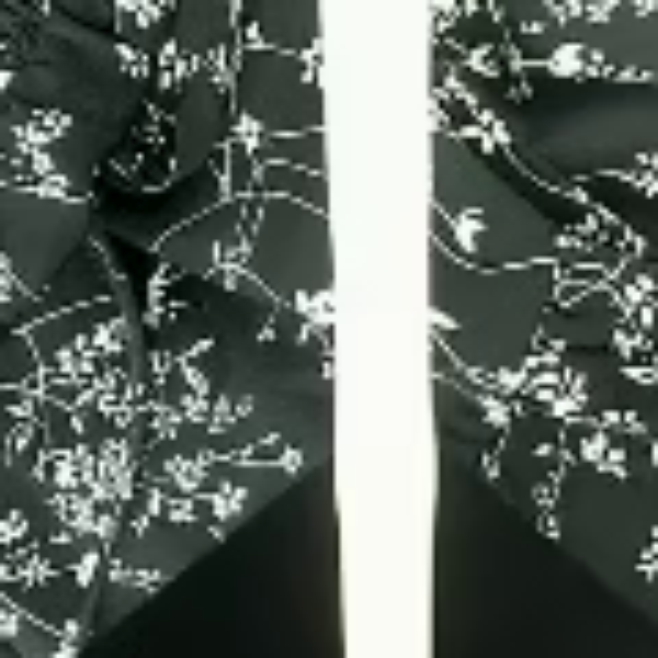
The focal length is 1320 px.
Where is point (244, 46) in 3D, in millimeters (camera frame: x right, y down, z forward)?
(-17, -55, 255)

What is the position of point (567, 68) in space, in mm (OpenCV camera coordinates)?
(43, -47, 234)

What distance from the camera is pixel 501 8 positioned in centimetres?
23.4

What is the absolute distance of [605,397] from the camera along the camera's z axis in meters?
0.240

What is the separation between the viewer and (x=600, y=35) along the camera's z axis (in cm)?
23.3

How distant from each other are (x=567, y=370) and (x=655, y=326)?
0.018 meters

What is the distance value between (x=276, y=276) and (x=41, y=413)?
0.190 ft

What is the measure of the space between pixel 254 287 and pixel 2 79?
0.065 m

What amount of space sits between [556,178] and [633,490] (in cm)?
5.9

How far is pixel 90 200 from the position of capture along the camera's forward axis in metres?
0.261

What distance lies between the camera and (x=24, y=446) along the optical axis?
0.276m

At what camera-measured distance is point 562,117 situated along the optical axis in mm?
237

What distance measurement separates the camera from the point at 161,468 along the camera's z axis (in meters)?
0.276

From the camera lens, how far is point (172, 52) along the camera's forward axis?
0.841ft

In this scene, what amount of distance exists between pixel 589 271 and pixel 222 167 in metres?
0.075

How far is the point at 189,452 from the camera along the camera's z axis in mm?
276

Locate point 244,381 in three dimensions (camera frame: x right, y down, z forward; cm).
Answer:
(-1.8, 1.1, 27.5)

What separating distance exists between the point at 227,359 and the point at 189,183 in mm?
38
